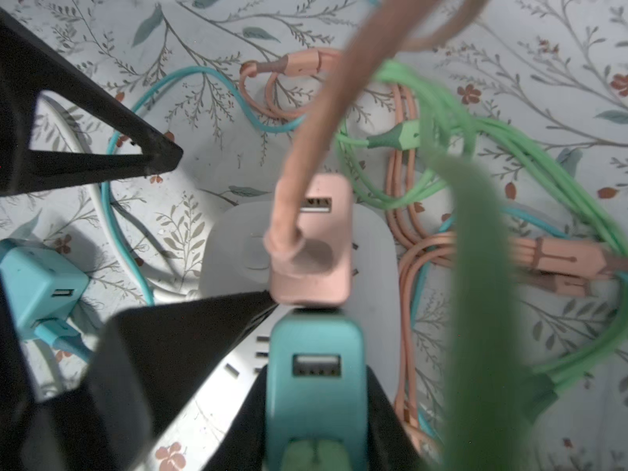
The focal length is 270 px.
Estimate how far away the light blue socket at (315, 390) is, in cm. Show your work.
True size ≈ 2.6 cm
Edge pixels: (266, 390), (366, 390)
Size in pixels = 366 − 266 = 100 px
Distance = focal length × true size ÷ size in pixels = 270 × 2.6 ÷ 100 = 7.0 cm
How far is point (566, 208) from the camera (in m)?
0.149
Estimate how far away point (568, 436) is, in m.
0.127
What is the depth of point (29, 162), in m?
0.111
